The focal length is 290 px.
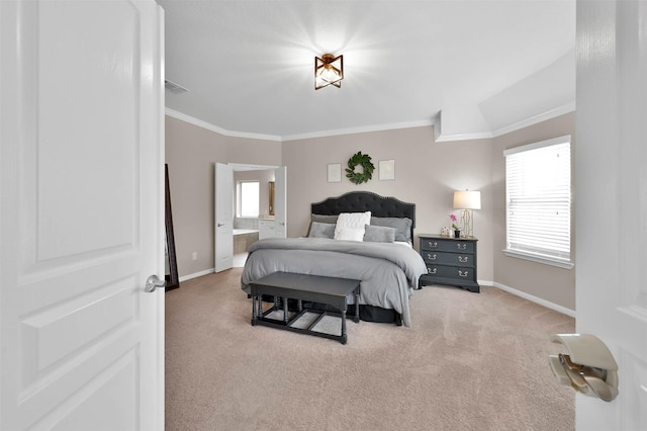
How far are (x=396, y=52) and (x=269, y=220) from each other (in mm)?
5428

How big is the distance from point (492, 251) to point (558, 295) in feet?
3.55

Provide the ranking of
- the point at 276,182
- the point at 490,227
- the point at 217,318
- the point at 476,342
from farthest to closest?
1. the point at 276,182
2. the point at 490,227
3. the point at 217,318
4. the point at 476,342

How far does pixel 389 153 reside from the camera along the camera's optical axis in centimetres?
489

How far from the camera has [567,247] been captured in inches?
128

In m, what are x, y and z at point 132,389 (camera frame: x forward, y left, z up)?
(0.99, 0.66, -0.60)

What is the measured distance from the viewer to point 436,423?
1.59 metres

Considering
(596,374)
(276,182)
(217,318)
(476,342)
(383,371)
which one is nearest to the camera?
(596,374)

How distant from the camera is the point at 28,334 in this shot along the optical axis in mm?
636

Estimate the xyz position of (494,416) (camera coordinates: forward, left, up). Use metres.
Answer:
(1.64, -0.98, -1.15)

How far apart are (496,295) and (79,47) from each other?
4.60 m

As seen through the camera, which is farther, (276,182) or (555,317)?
(276,182)

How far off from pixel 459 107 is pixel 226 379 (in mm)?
4282

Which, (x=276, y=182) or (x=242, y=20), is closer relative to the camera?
(x=242, y=20)

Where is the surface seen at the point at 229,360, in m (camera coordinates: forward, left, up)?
(2.21, 0.72, -1.12)

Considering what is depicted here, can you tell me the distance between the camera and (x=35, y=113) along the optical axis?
2.16ft

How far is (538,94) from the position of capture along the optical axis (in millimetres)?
3289

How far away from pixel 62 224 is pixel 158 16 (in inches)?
35.7

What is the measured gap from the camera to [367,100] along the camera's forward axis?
3881 millimetres

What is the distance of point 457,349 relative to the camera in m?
2.39

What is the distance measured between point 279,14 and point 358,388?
8.92 ft

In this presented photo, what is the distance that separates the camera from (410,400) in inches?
69.9

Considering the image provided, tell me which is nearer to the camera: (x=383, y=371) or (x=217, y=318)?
(x=383, y=371)
